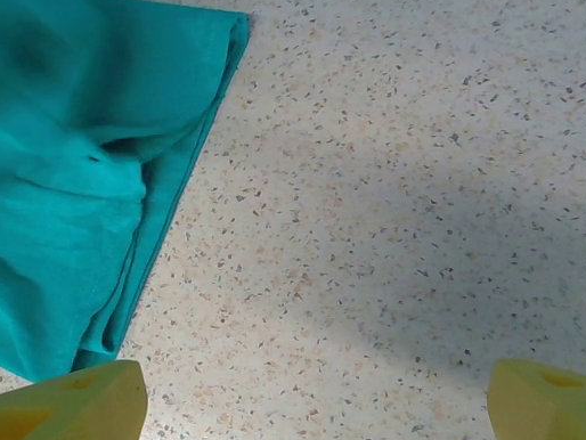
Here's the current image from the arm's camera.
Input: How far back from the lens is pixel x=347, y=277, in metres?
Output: Approximately 0.206 metres.
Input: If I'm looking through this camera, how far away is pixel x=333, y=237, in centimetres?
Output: It's 21.2 centimetres away.
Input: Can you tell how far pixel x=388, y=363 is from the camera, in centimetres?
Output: Roughly 19.3 centimetres from the viewpoint.
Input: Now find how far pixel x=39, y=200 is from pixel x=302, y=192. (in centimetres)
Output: Roughly 14.3 centimetres.
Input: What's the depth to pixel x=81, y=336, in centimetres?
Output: Maybe 21.8 centimetres.
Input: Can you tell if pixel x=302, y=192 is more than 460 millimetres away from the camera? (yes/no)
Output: No
